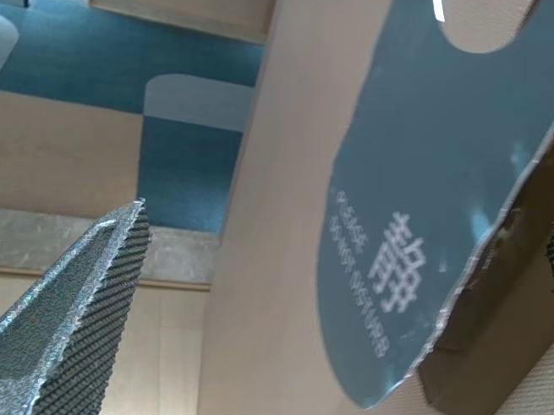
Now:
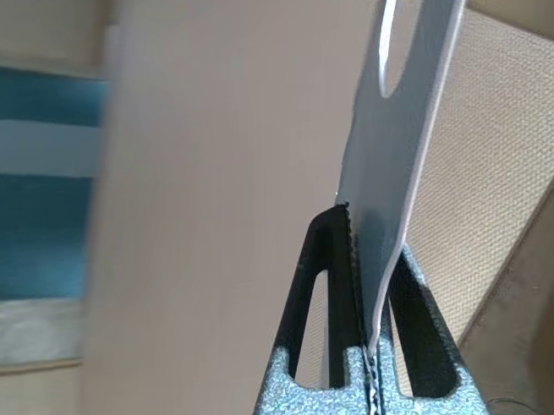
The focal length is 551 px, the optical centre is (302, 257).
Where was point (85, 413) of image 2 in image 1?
[208, 329]
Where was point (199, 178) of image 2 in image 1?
[319, 103]
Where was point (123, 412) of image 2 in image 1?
[236, 317]
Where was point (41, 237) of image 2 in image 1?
[195, 179]
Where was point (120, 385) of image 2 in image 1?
[237, 296]
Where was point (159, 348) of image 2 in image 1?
[269, 256]
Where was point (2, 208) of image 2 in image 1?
[166, 149]
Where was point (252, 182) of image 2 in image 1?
[355, 97]
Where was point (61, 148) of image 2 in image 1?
[223, 103]
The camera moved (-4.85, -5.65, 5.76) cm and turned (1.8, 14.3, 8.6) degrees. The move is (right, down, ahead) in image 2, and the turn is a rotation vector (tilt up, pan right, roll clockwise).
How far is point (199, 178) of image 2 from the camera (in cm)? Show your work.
Match in image 1: (319, 103)
Lens distortion: small
Corrected for the turn = (319, 103) rotated by (-1.8, -14.3, -8.6) degrees = (158, 127)
Parallax in y = 127 - 178 = -51 px
Pixels from centre = 127 - 257 = -130 px
Depth = (focal length * move down - pixels from centre * move ahead) / parallax = (551 * (-5.65) - (-130) * 5.76) / (-51) = (-3113.15 - (-748.8)) / (-51) = -2364.35 / (-51) = 46.4 cm
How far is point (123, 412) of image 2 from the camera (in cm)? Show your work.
Match in image 1: (236, 317)
Lens distortion: small
Corrected for the turn = (236, 317) rotated by (-1.8, -14.3, -8.6) degrees = (101, 360)
Parallax in y = 360 - 412 = -52 px
Pixels from centre = 360 - 257 = 103 px
Depth = (focal length * move down - pixels from centre * move ahead) / parallax = (551 * (-5.65) - 103 * 5.76) / (-52) = (-3113.15 - 593.28) / (-52) = -3706.43 / (-52) = 71.3 cm
